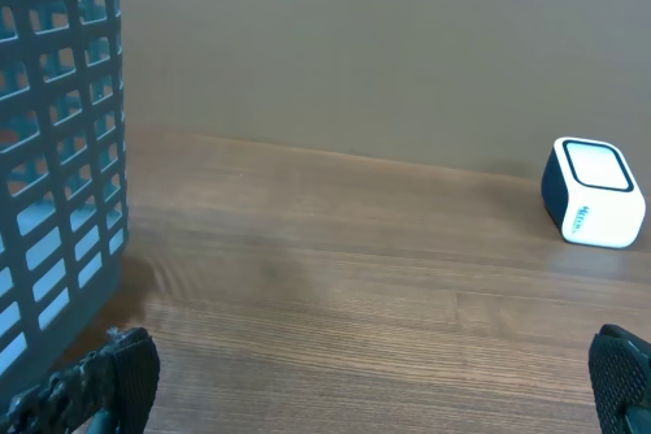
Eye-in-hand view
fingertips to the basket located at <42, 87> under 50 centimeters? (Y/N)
Y
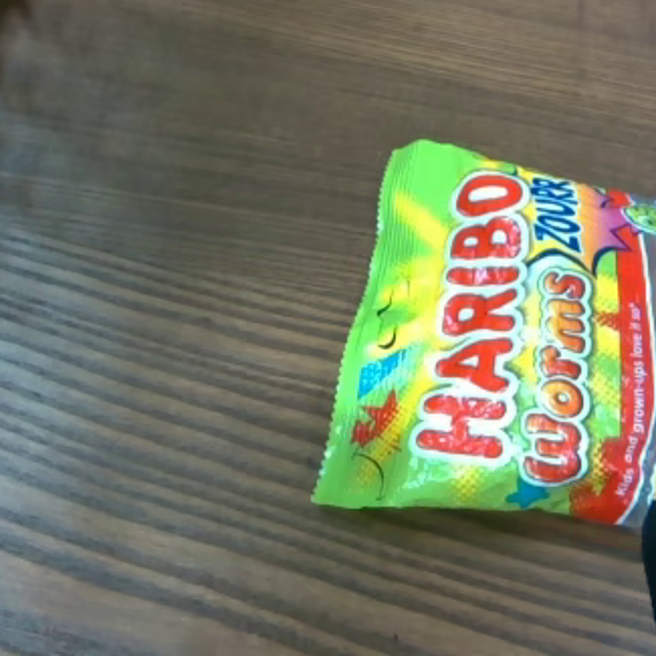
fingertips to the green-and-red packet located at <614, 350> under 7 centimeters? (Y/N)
N
